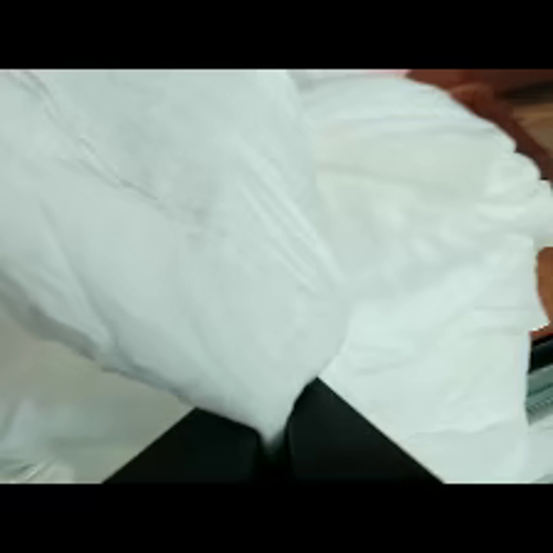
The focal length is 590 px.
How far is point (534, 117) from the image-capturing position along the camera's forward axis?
44.8 cm

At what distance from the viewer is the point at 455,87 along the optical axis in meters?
0.417

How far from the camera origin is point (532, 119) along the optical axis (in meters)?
0.447

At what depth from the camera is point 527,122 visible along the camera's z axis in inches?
17.57

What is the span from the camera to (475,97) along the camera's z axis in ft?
1.394
